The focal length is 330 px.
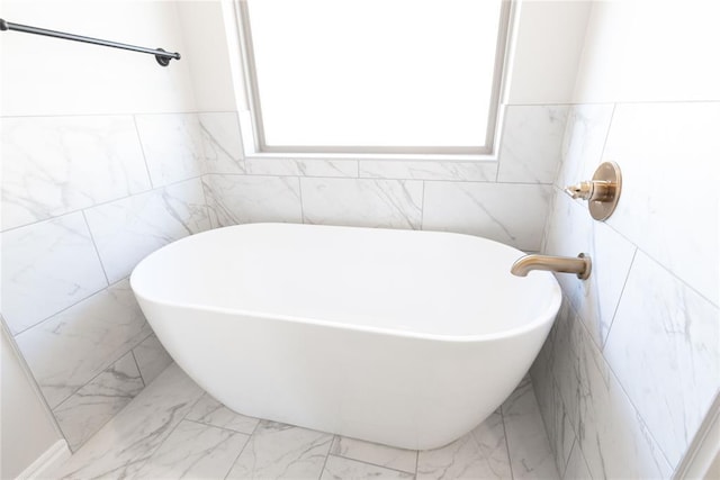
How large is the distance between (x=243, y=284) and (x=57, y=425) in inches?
31.5

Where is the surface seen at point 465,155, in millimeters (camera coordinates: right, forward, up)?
(474, 1504, 381)

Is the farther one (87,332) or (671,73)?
(87,332)

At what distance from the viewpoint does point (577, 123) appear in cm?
116

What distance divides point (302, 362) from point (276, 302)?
2.49 feet

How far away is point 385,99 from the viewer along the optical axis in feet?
5.06

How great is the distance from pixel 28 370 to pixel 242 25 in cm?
157

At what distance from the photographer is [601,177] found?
0.89 meters

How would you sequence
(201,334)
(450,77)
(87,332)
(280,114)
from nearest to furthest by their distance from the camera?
1. (201,334)
2. (87,332)
3. (450,77)
4. (280,114)

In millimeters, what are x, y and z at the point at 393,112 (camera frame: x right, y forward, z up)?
(155, 1558, 594)

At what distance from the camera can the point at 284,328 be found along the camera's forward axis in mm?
898

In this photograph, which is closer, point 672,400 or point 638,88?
point 672,400

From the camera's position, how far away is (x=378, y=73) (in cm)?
151

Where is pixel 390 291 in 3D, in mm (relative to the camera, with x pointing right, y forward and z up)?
(147, 1586, -246)

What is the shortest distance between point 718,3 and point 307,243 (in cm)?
143

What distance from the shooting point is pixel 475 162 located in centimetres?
140

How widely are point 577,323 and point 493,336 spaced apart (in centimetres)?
42

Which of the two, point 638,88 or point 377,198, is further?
point 377,198

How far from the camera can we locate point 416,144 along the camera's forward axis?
62.0 inches

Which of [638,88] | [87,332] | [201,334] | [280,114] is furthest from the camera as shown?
[280,114]

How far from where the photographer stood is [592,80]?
3.52ft

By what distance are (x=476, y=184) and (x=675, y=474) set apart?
108 centimetres

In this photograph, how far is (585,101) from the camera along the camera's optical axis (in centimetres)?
111
